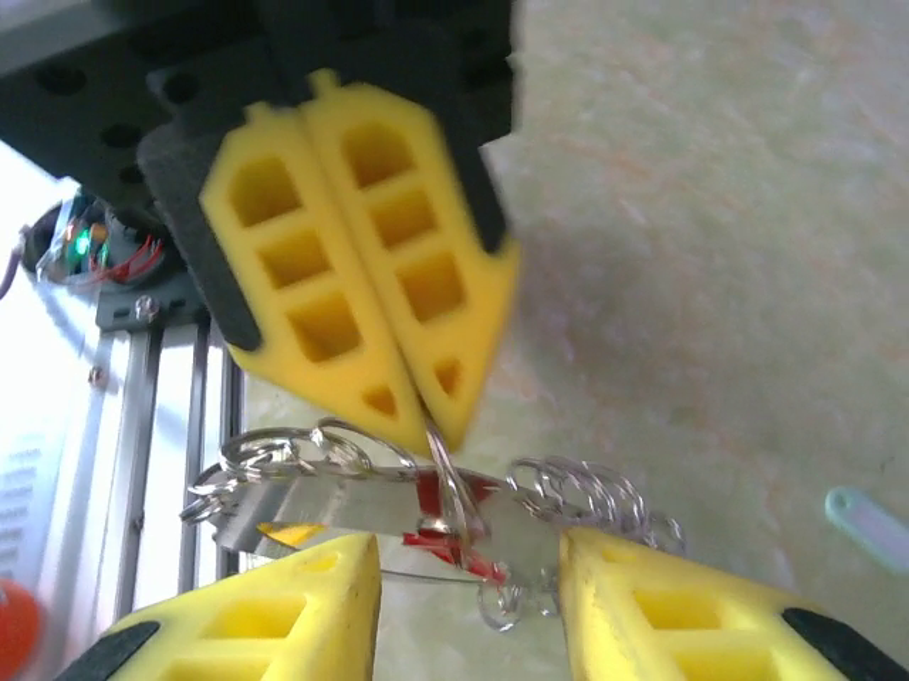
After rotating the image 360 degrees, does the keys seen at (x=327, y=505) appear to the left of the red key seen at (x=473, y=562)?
yes
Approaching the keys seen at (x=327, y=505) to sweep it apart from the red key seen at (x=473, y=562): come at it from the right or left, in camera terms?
right
